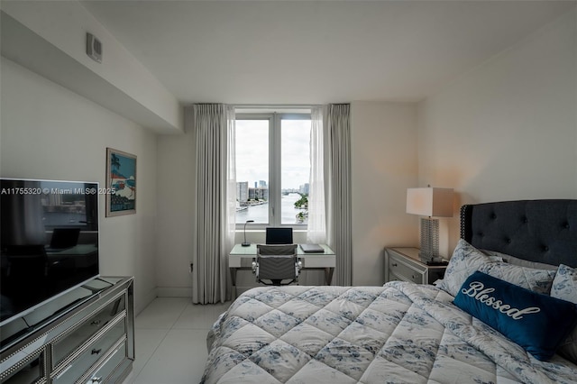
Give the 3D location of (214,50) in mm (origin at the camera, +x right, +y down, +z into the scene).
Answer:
(-611, -1158, 2029)

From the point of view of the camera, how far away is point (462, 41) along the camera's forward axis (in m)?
1.92

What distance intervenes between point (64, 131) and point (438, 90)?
363 centimetres

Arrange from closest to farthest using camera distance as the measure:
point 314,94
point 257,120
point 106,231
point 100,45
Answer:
point 100,45 → point 106,231 → point 314,94 → point 257,120

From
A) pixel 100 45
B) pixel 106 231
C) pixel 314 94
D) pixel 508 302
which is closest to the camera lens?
pixel 508 302

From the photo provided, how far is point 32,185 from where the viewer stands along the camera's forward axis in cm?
136

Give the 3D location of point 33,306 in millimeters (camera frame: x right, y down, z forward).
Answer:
(-1390, 623, 1350)

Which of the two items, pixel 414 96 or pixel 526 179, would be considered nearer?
pixel 526 179

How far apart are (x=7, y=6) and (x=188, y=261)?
2924 mm

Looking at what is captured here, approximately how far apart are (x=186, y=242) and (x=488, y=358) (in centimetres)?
327

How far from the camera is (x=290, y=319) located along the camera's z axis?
148 centimetres

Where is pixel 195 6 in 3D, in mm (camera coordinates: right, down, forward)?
(-586, -1164, 1553)

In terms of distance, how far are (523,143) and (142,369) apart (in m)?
3.48

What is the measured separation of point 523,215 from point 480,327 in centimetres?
100

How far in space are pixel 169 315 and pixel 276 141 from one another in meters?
2.59

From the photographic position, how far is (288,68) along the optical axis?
7.64 ft

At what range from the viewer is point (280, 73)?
95.3 inches

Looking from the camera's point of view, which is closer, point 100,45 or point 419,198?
point 100,45

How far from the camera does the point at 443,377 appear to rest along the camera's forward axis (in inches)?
39.0

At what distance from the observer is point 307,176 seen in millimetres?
3580

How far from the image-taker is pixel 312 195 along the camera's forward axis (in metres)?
3.36

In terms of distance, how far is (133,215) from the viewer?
2.87m
